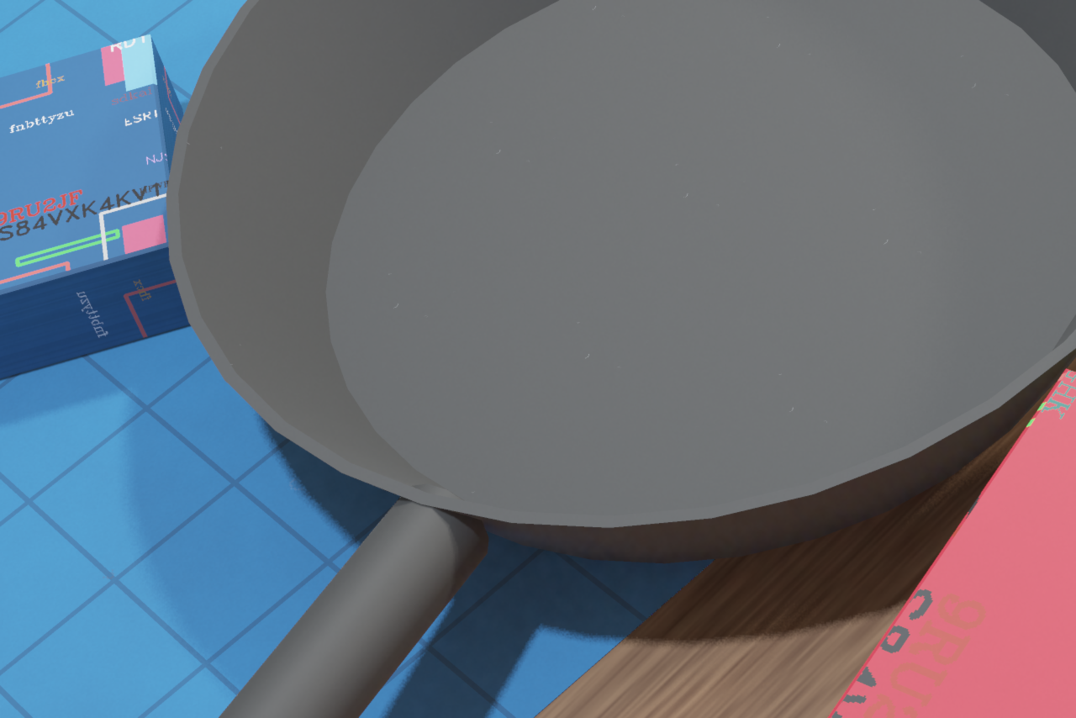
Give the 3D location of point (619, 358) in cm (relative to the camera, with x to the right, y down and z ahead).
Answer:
(1.9, 0.0, 71.9)

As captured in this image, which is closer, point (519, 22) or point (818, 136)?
point (818, 136)

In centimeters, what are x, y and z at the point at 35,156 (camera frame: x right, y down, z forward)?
(-12.3, -5.0, 77.0)

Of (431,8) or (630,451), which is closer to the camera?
(630,451)

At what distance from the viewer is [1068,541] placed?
443 millimetres

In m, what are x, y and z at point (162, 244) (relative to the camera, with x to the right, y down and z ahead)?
(-0.089, -0.027, 0.741)

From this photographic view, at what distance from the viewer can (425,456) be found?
71.3 cm

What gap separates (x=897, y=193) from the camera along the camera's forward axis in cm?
73.3

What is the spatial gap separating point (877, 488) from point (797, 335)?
0.071 meters

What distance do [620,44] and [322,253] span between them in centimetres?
9.5

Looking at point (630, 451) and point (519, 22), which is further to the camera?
point (519, 22)

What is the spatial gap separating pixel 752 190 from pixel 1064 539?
308mm

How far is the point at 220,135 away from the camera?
0.747m

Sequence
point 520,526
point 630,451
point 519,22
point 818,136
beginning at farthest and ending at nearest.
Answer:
1. point 519,22
2. point 818,136
3. point 630,451
4. point 520,526

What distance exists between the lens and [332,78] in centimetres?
77.6

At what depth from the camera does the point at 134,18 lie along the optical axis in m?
0.841

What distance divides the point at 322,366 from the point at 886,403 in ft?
0.434

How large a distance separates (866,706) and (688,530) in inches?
8.30

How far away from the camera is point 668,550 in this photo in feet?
2.185

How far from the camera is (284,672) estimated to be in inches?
24.30

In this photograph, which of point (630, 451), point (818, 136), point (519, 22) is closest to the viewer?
point (630, 451)

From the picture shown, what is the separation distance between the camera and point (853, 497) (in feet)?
2.127

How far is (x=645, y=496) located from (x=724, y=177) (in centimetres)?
9.6
